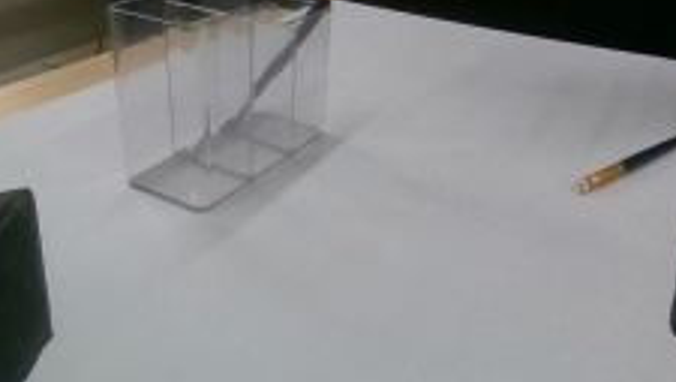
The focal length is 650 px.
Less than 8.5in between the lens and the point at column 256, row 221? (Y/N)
N.

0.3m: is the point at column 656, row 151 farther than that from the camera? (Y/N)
Y.

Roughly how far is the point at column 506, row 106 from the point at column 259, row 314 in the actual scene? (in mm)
Roughly 288mm in a straight line.

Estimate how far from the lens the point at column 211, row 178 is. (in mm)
338mm, roughly.

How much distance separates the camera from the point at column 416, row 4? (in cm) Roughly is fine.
116cm or so.

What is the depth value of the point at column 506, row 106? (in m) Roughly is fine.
0.49m.

